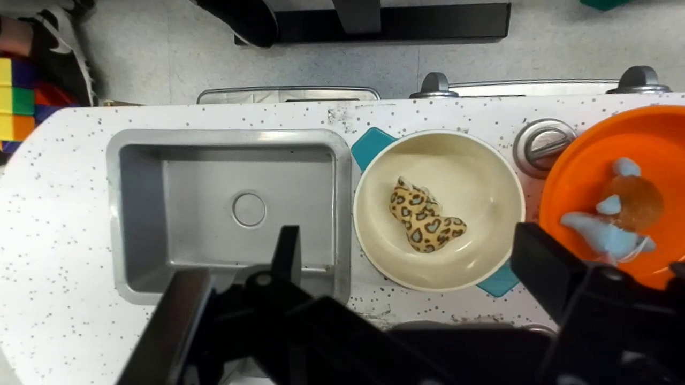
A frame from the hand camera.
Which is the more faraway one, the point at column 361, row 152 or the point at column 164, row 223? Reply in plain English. The point at column 164, row 223 is deeper.
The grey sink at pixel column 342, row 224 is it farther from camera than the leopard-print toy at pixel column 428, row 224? Yes.
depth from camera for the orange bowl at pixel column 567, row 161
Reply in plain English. 32.2 cm from the camera.
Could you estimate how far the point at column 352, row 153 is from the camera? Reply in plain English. 38.2 cm.
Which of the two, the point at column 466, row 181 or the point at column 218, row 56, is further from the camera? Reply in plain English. The point at column 218, row 56, by depth.
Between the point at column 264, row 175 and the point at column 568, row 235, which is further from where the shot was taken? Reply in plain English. The farther one is the point at column 264, row 175.
